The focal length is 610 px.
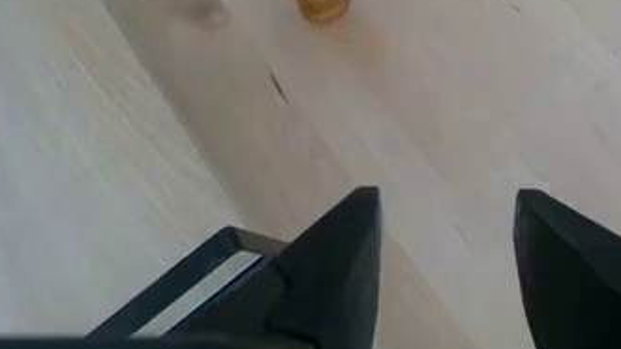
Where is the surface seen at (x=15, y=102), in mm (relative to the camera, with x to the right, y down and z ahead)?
(-141, -36, 315)

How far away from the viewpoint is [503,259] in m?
0.370

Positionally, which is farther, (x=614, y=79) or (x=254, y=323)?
(x=614, y=79)

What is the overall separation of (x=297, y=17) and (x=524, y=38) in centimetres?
16.5

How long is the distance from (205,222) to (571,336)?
207mm

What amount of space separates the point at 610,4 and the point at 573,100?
0.073 metres

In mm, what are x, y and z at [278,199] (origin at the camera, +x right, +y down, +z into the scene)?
(-20, 16, 422)

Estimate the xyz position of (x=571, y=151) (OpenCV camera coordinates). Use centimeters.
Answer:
(16.6, -1.4, 37.0)

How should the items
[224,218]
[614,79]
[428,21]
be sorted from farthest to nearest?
[428,21] → [614,79] → [224,218]

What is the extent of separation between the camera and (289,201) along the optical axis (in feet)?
1.377

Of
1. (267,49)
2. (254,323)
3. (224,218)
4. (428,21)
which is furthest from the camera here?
(267,49)

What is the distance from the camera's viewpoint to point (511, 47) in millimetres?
394

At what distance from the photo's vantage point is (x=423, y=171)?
1.299 ft

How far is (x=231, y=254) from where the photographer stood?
23.2 centimetres

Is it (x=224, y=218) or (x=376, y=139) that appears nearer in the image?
(x=224, y=218)

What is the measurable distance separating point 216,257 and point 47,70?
0.489ft

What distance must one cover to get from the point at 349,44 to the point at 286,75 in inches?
2.01

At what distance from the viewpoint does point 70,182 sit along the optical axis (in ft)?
0.971

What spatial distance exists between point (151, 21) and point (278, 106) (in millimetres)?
132

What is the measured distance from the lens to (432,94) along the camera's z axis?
0.404 metres

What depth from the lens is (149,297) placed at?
0.776ft

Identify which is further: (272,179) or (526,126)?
(272,179)

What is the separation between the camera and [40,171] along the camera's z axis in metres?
0.302
